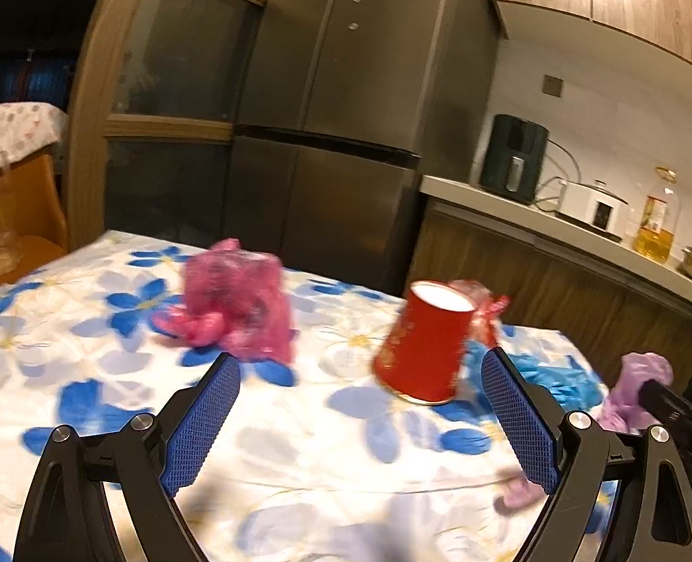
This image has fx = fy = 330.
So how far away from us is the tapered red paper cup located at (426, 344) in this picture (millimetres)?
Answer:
227
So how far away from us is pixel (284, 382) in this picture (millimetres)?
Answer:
235
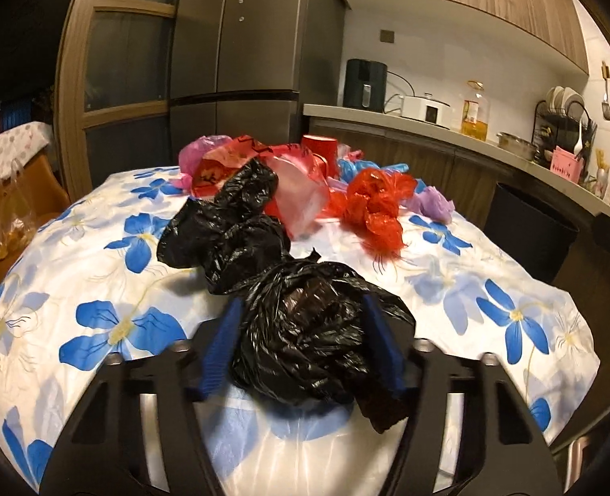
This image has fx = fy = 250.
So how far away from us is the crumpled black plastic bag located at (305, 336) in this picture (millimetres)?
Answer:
104
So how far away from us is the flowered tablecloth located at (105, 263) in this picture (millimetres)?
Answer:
164
